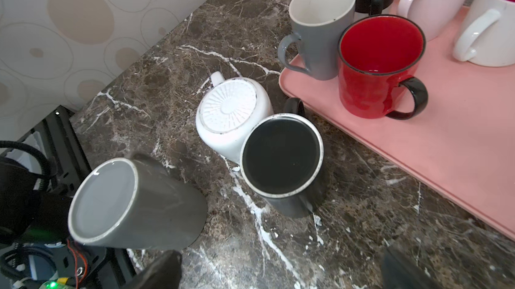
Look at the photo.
[request] right or left: where does the pink tray seen at (x=488, y=144) have to go to get to the white mug seen at (x=234, y=107)? Return JSON.
[reply] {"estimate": "left"}
[request] Horizontally, is the red mug seen at (x=382, y=44) on the left of the gripper? Return JSON.
[reply] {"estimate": false}
[request] In the displayed image, does the pink tray seen at (x=488, y=144) lie down or up relative to the red mug seen at (x=382, y=44)? Return JSON.
[reply] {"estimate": "down"}
[request] To place the red mug seen at (x=382, y=44) at the white mug seen at (x=234, y=107), would a person move it down or up in the picture? Return JSON.
[reply] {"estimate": "down"}
